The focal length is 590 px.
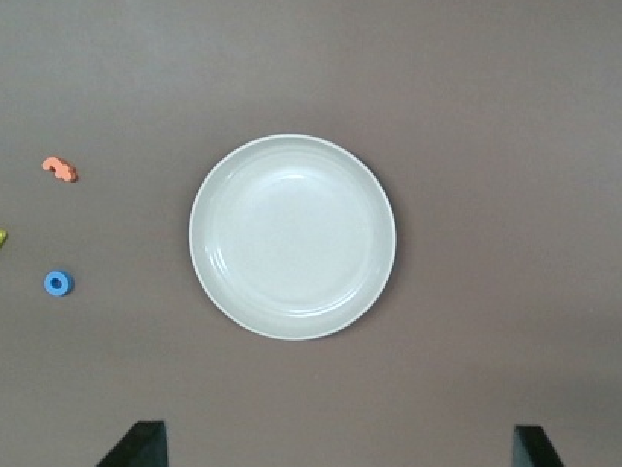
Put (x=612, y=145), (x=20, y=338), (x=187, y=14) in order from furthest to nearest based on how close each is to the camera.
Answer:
(x=20, y=338)
(x=187, y=14)
(x=612, y=145)

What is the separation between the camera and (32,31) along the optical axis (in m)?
0.61

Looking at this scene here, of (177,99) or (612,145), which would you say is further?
(177,99)

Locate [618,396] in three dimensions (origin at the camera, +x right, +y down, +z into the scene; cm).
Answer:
(31.1, 16.6, 56.4)

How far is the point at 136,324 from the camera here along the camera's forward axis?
0.63m

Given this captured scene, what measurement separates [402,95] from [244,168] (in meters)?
0.17

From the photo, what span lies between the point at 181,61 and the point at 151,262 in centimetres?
20.2

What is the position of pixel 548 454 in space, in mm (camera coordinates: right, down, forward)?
(53, 49, 126)

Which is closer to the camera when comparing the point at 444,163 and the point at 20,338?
the point at 444,163

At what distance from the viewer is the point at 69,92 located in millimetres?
610

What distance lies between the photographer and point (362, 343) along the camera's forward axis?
59.8 cm

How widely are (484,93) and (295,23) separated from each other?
19.3 centimetres

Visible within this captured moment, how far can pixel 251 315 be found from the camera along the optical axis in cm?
60.0

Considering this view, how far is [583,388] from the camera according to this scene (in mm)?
568

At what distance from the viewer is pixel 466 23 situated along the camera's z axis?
541 mm

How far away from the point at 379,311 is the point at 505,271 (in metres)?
0.13

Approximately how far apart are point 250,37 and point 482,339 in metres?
0.38

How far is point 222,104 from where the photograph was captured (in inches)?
23.11

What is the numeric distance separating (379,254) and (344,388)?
148mm

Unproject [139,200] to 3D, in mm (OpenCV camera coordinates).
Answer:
(-170, -34, 614)

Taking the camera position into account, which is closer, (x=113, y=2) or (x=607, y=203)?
(x=607, y=203)

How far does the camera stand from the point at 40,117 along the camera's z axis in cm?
61.8

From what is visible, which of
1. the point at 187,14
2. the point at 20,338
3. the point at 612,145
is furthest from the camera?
the point at 20,338
